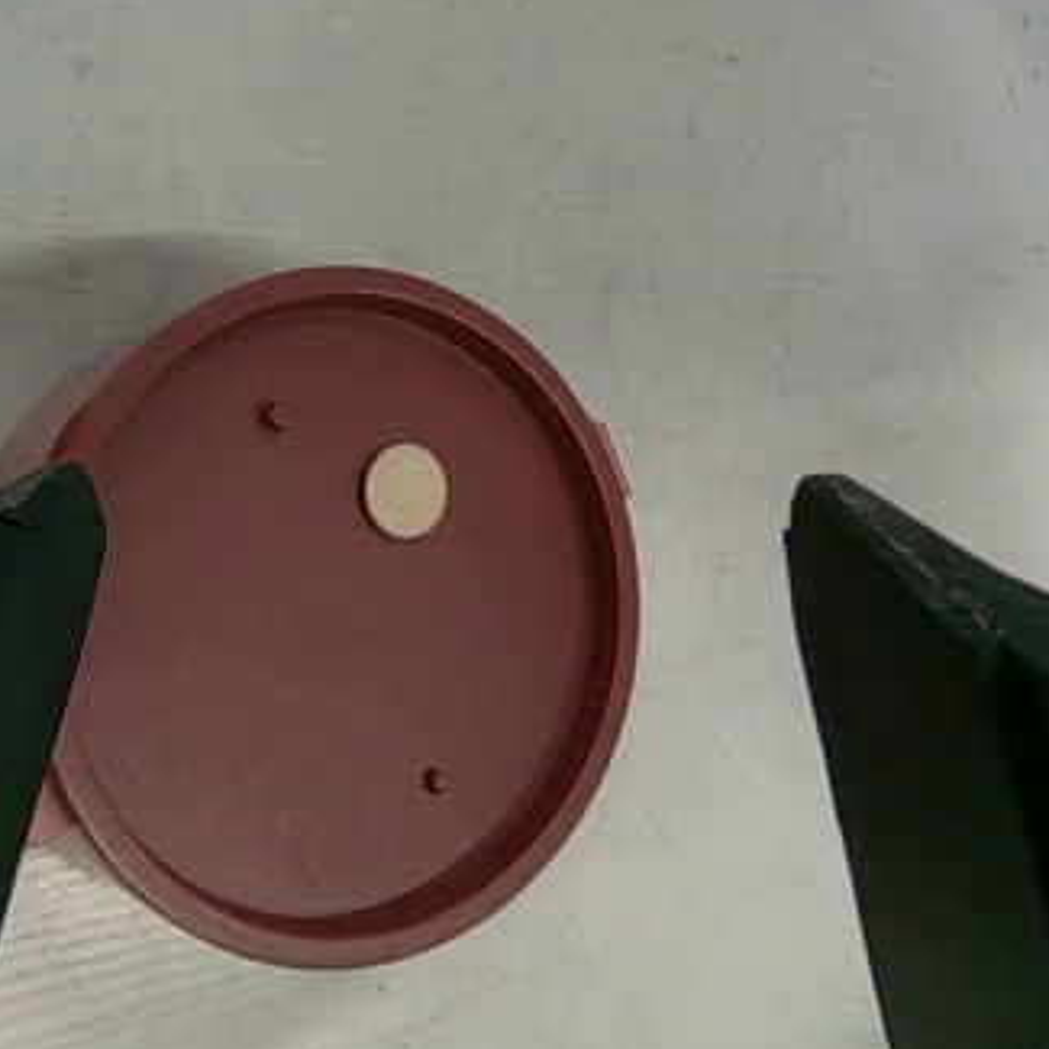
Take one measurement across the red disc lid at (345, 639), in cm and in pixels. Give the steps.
Actual span ~ 14.1 cm
Endpoints: (342, 963), (349, 269)
Span in pixels = sqrt((349 - 342)**2 + (963 - 269)**2) = 694 px
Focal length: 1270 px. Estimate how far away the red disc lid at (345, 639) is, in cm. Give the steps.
Distance = focal length * actual span / span in pixels = 1270 * 14.1 / 694 = 25.8 cm
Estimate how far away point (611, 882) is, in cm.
37.4
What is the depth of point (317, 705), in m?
0.266
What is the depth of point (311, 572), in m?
0.270
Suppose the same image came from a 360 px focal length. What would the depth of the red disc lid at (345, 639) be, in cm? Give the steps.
Distance = focal length * actual span / span in pixels = 360 * 14.1 / 694 = 7.3 cm
